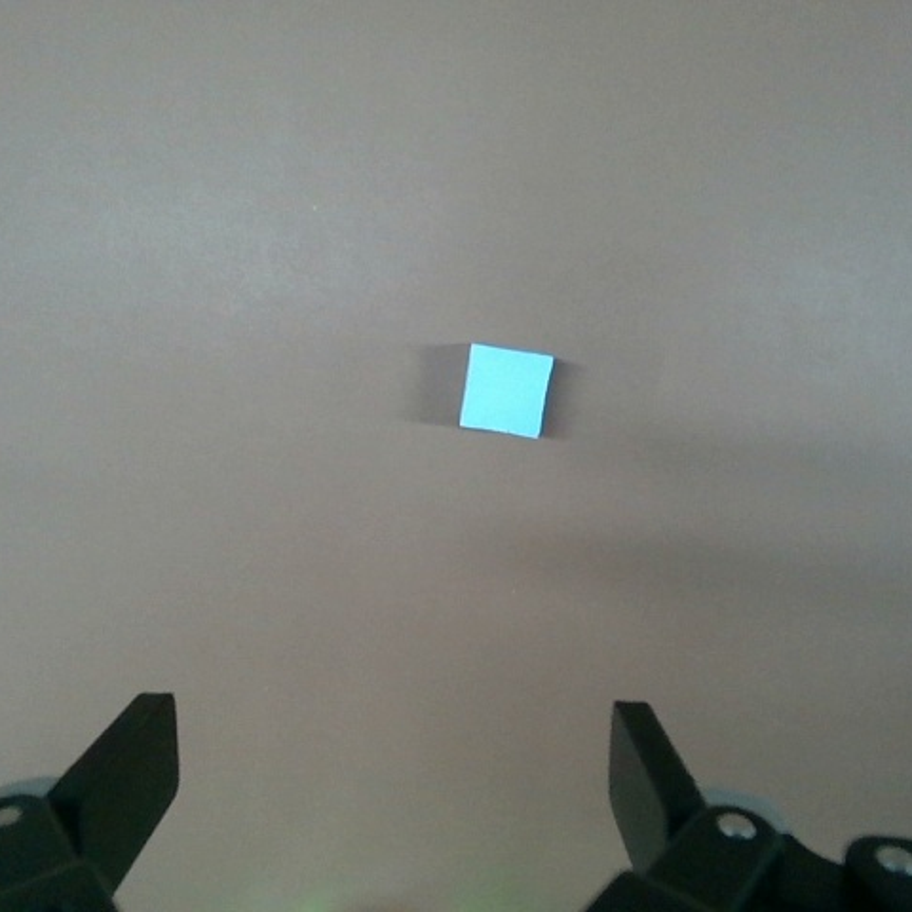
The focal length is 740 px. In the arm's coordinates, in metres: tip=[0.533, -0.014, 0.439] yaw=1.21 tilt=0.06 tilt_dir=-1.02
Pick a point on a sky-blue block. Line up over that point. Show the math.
Sky-blue block: at (504, 380)
Spot straight below the gripper: (450, 464)
Offset right in the picture ≈ 0.043 m
Offset up in the picture ≈ 0.068 m
Picture right, in the arm's axes = (cos(yaw), sin(yaw)) = (cos(1.21), sin(1.21)) = (0.353, 0.936)
Picture up, in the arm's axes = (-sin(yaw), cos(yaw)) = (-0.936, 0.353)
Move = offset right × picture right + offset up × picture up = 0.043 × (0.353, 0.936) + 0.068 × (-0.936, 0.353) = (-0.048, 0.064) m
Target = tip + move = (0.533, -0.014) + (-0.048, 0.064) = (0.485, 0.050) m
Distance to move = √((-0.048)² + 0.064²) = 0.080 m
Lined up before moving (within 0.02 m)? 0.080 ≥ 0.02, so no
